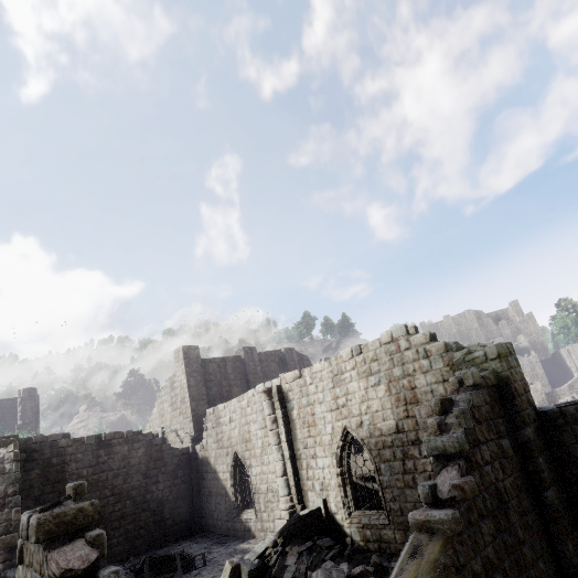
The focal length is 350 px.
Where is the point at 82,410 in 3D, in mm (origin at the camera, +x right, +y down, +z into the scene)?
(-46236, 28094, 80308)

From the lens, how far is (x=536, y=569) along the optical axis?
667cm

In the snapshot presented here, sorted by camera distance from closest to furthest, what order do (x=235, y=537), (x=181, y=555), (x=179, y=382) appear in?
(x=181, y=555) < (x=235, y=537) < (x=179, y=382)

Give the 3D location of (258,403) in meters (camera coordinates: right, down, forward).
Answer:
(-1.50, 5.88, 17.46)

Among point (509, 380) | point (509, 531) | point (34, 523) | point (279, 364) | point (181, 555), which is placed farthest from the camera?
point (279, 364)

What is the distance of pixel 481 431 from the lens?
24.7 ft

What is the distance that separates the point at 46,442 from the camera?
61.0 ft

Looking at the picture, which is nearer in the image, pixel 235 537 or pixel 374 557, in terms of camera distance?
pixel 374 557

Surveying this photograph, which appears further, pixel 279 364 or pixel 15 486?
pixel 279 364

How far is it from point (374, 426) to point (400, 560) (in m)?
6.61

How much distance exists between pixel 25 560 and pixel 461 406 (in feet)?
29.1

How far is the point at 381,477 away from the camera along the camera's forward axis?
1149cm

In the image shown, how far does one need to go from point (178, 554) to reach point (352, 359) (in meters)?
10.8

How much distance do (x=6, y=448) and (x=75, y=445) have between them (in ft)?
15.1

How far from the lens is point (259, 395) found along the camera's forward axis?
685 inches

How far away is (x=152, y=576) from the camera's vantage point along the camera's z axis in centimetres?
1462

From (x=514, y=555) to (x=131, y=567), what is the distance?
1771 centimetres

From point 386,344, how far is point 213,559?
40.1 ft

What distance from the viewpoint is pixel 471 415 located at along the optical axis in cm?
757

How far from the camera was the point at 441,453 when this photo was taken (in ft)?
22.9

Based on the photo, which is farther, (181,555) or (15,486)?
(181,555)

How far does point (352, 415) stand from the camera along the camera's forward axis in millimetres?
12822

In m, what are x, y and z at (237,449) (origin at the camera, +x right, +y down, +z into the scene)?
(-2.72, 8.74, 18.47)
